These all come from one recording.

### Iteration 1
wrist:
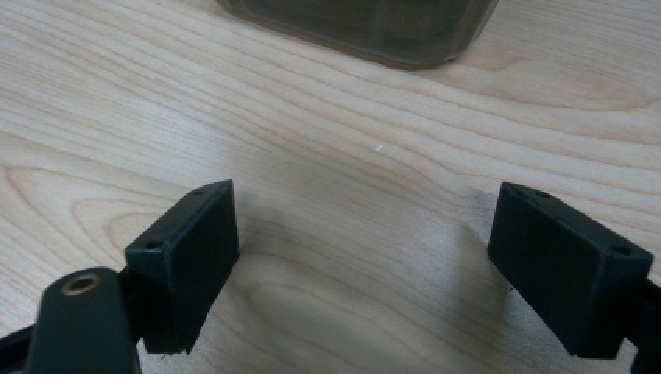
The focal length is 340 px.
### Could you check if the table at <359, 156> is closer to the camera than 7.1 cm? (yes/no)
No.


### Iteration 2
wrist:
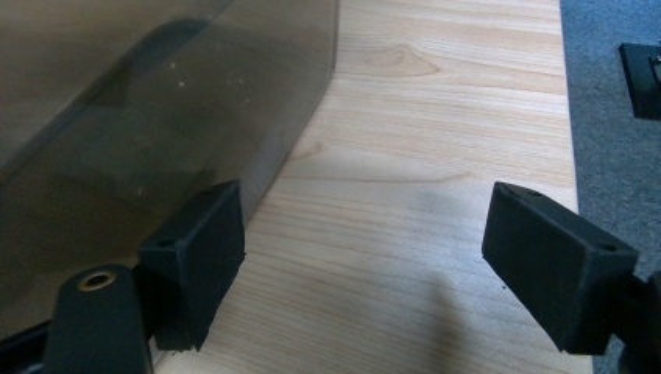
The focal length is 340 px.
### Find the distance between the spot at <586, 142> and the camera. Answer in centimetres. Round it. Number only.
88

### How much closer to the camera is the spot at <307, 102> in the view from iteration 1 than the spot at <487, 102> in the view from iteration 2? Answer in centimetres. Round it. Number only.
3


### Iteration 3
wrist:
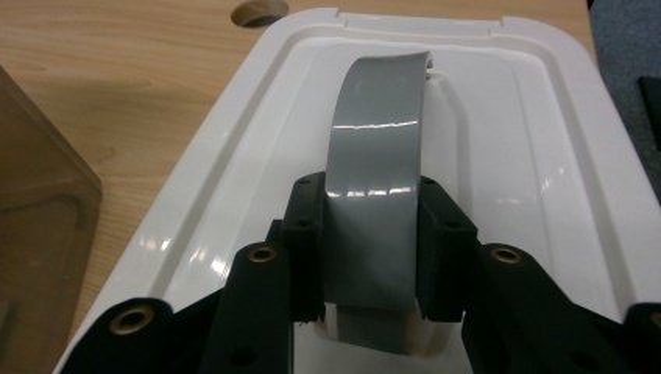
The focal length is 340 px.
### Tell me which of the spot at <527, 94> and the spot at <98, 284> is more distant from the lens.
spot at <527, 94>

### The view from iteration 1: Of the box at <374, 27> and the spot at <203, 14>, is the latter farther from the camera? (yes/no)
Yes.

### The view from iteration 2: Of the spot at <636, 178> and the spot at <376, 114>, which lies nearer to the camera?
spot at <376, 114>

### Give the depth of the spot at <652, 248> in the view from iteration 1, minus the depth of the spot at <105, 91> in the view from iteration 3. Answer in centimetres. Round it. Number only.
-14

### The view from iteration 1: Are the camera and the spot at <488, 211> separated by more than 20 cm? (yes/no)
No.

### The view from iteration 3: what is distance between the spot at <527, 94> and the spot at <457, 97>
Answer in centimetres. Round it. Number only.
4

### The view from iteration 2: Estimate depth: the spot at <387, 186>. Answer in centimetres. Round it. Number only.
14

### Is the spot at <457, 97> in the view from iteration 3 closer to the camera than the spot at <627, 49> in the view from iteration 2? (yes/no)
Yes.

